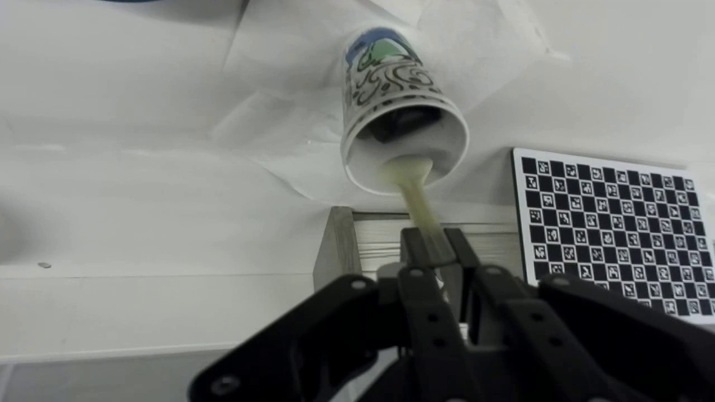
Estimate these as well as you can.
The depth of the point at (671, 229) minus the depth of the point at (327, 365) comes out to 16.2 inches.
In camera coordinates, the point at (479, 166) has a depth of 19.7 inches.
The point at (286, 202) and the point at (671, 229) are 19.1 inches apart.
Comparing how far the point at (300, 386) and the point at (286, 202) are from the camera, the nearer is the point at (300, 386).
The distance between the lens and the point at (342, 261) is 18.8 inches.
